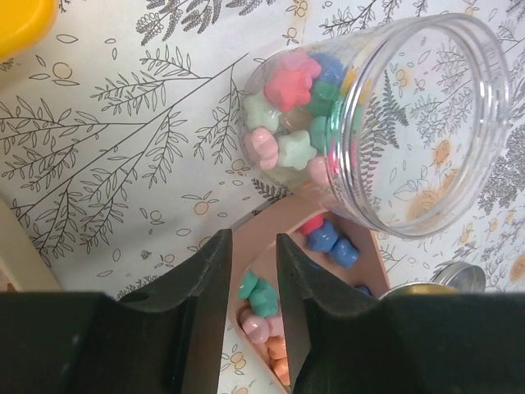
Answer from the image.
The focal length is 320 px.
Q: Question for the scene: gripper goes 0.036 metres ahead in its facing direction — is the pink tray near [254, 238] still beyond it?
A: No.
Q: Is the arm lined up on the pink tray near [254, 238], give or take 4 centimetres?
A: Yes.
